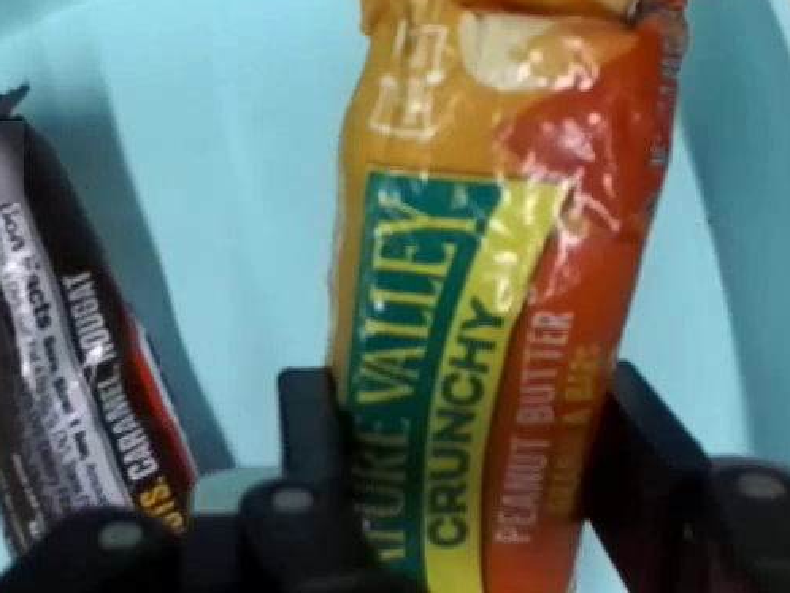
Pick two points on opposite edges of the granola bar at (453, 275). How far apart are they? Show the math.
Actual size ≈ 3.7 cm
Opposite edges: (337, 249), (626, 315)
Size in the image = √((626 - 337)² + (315 - 249)²) = 296 px
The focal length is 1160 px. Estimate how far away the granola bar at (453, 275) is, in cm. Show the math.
Distance = focal length · actual size / size in the image = 1160 · 3.7 / 296 = 14.5 cm
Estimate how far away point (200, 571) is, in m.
0.123
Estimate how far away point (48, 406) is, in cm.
19.8
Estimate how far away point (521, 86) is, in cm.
13.2
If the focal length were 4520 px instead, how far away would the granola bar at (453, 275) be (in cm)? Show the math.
Distance = focal length · actual size / size in the image = 4520 · 3.7 / 296 = 56.5 cm
